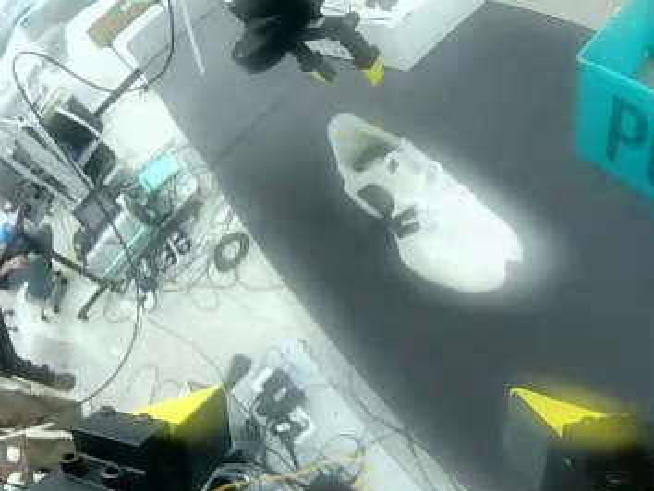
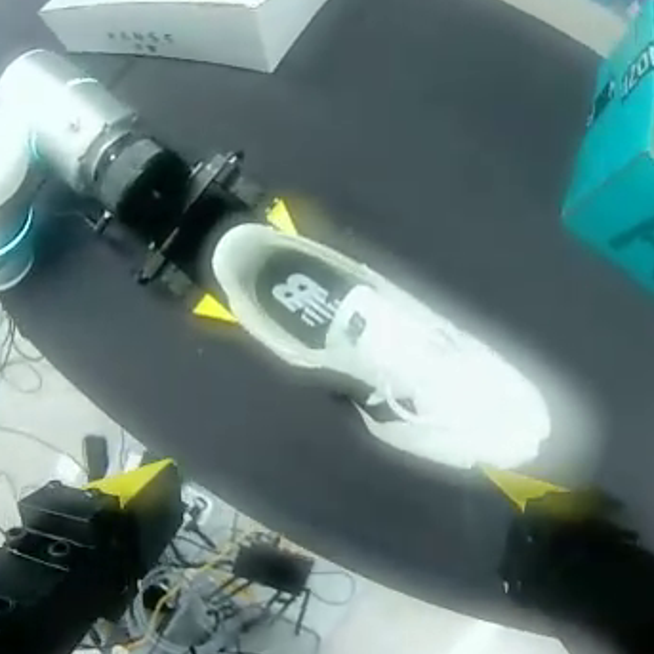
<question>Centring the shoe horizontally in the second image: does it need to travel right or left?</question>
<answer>left</answer>
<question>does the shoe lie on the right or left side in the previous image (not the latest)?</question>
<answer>right</answer>
